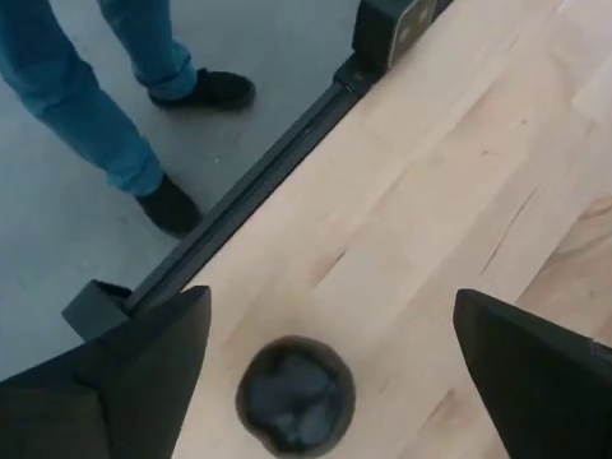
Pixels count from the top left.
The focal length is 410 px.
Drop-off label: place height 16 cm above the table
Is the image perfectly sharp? No, the image looks somewhat soft and blurry.
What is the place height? 16 cm
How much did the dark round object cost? Can't tell from the photo.
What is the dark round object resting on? A light wooden surface.
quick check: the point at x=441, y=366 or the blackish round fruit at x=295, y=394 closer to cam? The blackish round fruit at x=295, y=394
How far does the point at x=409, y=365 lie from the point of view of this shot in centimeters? ~22.9 cm
